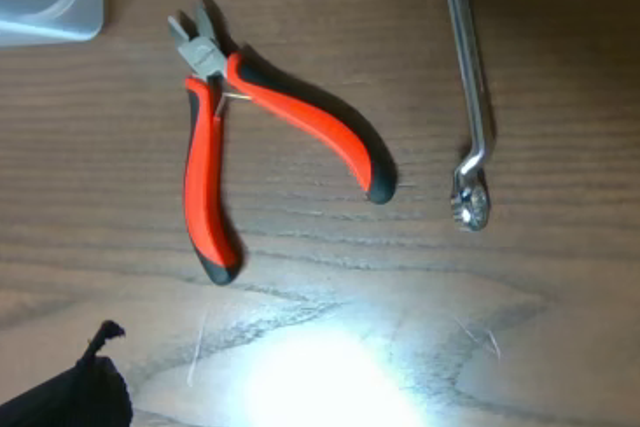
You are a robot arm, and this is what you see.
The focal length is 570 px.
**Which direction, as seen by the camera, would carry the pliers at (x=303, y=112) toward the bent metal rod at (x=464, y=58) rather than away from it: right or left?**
right

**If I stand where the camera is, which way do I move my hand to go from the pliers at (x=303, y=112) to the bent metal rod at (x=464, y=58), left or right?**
right

